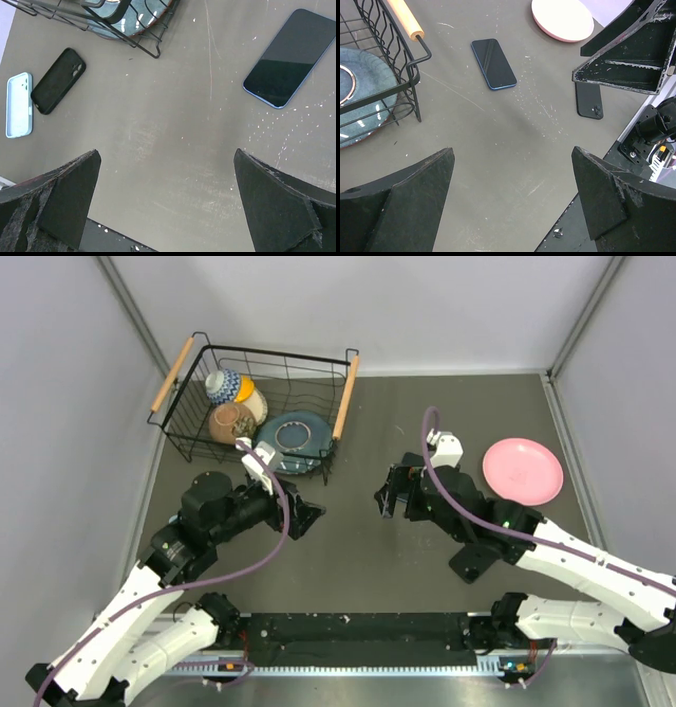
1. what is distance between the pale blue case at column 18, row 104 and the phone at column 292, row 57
58.5 centimetres
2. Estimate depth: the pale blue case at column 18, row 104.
54.5 centimetres
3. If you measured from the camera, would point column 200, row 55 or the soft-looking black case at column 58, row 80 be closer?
point column 200, row 55
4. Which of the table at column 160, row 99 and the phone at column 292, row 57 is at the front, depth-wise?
the phone
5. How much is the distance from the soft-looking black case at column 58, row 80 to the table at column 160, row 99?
25.9 centimetres
